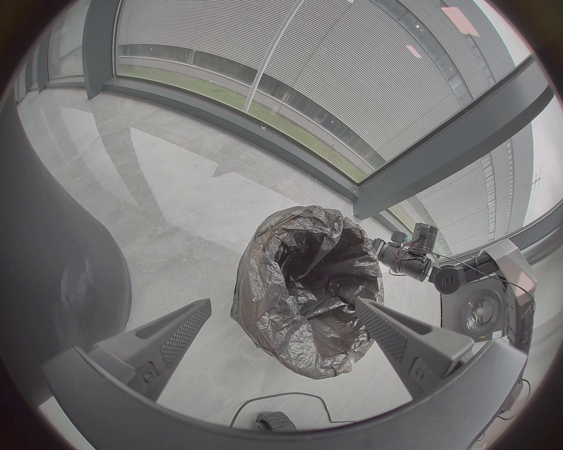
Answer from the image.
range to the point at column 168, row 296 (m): 0.265
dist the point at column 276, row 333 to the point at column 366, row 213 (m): 0.641
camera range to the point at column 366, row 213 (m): 0.624
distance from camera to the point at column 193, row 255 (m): 0.322
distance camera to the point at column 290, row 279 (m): 0.303
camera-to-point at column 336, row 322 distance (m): 0.243
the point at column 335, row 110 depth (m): 0.438
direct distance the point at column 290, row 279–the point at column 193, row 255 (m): 0.231
